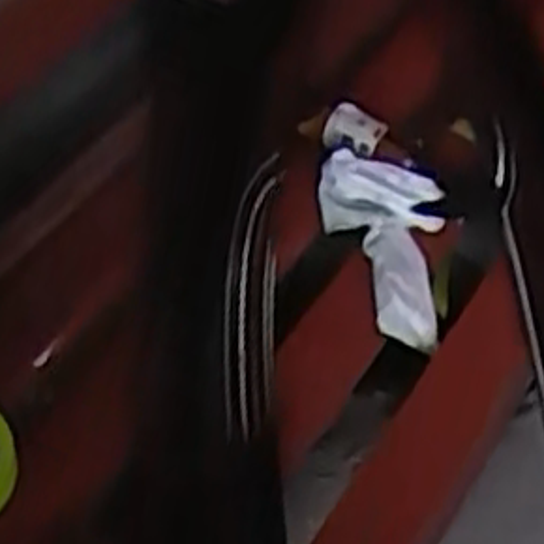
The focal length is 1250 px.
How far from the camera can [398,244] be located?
3.077 ft

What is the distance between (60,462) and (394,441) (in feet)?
0.722

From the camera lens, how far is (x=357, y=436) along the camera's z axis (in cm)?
154.4

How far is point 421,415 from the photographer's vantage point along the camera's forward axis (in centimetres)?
86.1

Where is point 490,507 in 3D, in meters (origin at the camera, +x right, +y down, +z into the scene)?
(0.244, 0.262, 1.367)

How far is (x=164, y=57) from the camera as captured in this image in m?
1.137

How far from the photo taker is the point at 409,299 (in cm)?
89.1

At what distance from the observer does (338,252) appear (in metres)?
0.960

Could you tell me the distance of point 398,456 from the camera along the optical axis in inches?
32.63

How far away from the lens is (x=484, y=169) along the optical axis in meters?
1.054

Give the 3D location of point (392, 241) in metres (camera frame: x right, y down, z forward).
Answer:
(0.091, -0.023, 0.937)

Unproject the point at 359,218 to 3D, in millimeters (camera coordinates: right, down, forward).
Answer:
(66, -40, 951)

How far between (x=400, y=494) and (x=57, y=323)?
382 mm

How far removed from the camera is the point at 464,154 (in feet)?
3.508
